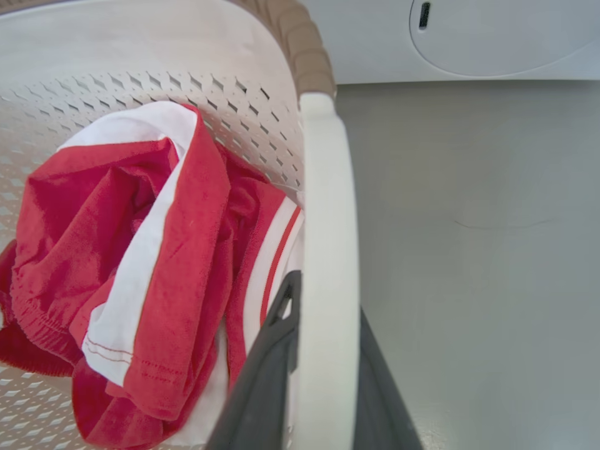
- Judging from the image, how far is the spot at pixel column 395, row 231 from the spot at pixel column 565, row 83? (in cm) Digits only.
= 15.7
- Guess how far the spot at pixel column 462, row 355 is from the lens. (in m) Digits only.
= 0.191
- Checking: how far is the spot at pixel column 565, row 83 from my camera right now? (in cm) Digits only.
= 20.3
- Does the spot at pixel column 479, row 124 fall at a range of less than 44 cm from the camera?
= yep
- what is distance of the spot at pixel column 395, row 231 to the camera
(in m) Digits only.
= 0.214
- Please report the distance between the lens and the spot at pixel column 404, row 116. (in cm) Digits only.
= 22.7
